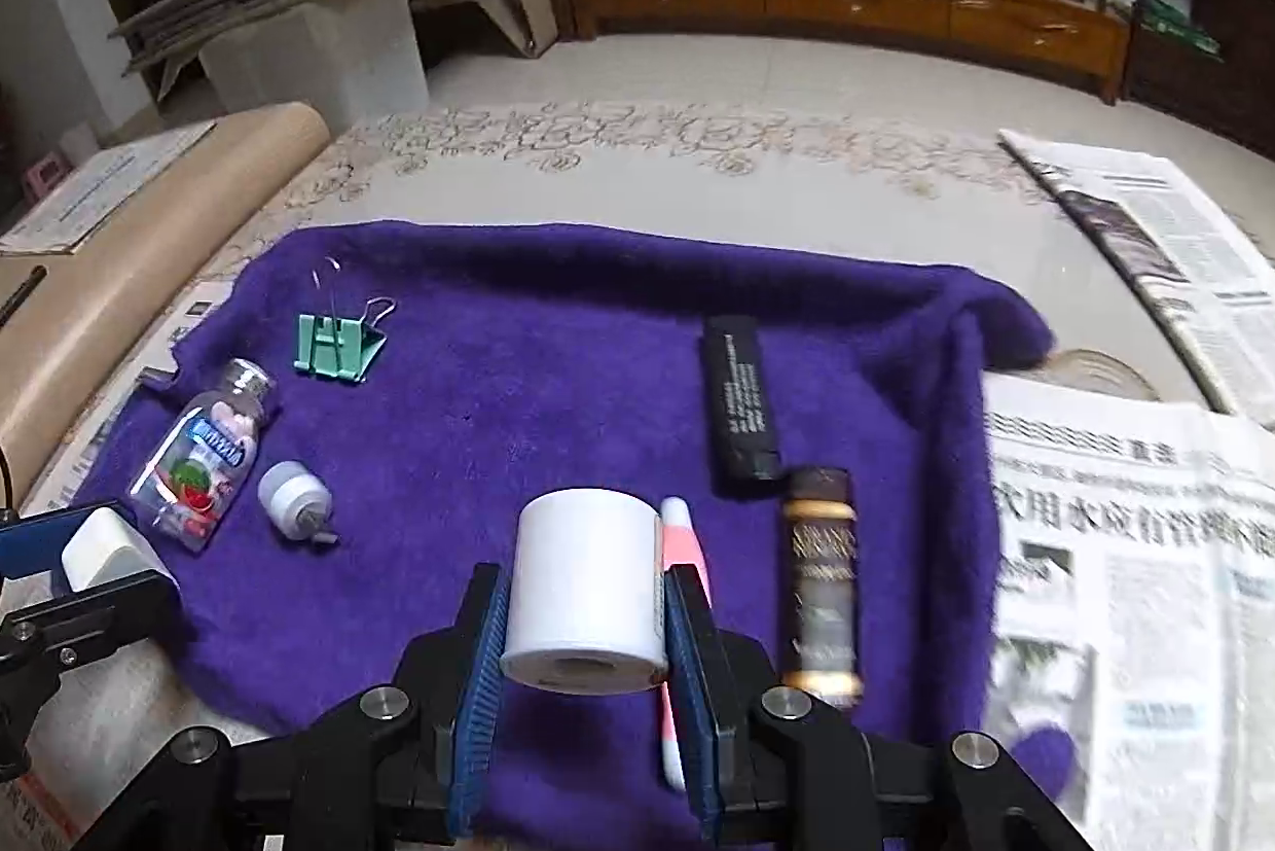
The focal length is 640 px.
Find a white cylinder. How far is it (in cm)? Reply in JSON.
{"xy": [585, 591], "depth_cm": 10.1}
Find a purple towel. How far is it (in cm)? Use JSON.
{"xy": [540, 358], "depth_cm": 26.0}
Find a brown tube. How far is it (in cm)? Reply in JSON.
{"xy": [820, 521], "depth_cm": 18.3}
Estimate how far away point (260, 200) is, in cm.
43.5
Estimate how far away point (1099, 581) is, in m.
0.160
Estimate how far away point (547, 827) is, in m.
0.121
